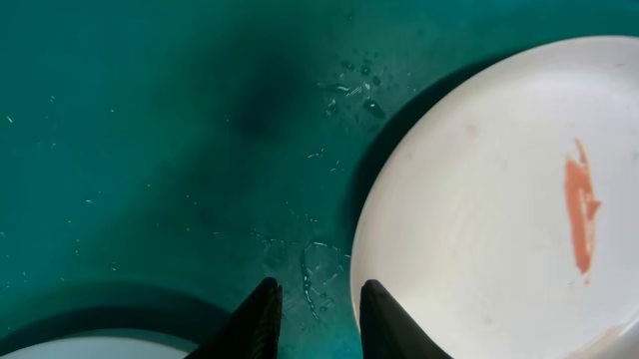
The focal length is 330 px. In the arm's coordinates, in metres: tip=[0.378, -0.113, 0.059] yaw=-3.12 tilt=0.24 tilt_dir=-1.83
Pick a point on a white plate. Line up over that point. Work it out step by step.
White plate: pixel (473, 239)
Spot straight below the gripper: (310, 222)
Error right in the picture ~ 0.079 m
Error up in the picture ~ -0.010 m
Picture right, in the arm's axes = (cos(yaw), sin(yaw)) = (cos(-3.12), sin(-3.12)) = (-1.000, -0.022)
Picture up, in the arm's axes = (-sin(yaw), cos(yaw)) = (0.022, -1.000)
Move = error right * picture right + error up * picture up = 0.079 * (-1.000, -0.022) + (-0.010) * (0.022, -1.000) = (-0.079, 0.008) m
Goal = tip + move = (0.378, -0.113) + (-0.079, 0.008) = (0.299, -0.105) m
Distance to move = sqrt((-0.079)**2 + 0.008**2) = 0.079 m
Lined up to begin with (within 0.02 m)? 0.079 >= 0.02, so no
